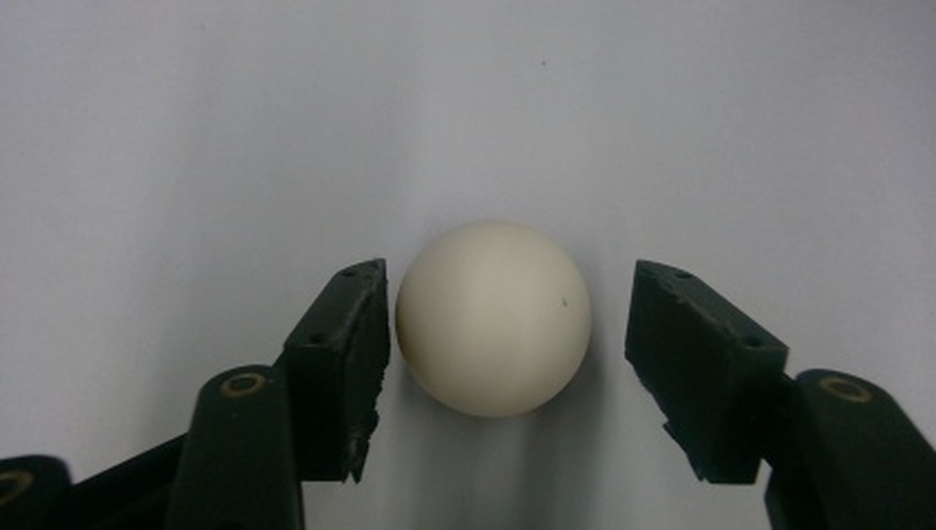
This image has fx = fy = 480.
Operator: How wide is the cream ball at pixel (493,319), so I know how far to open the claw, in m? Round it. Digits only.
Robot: 0.03
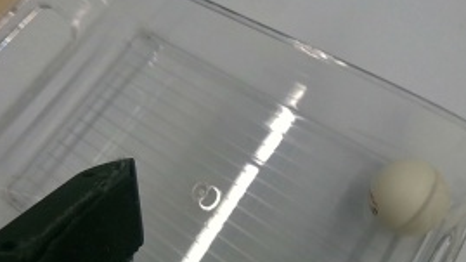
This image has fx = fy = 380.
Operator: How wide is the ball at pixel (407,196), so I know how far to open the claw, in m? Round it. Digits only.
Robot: 0.04
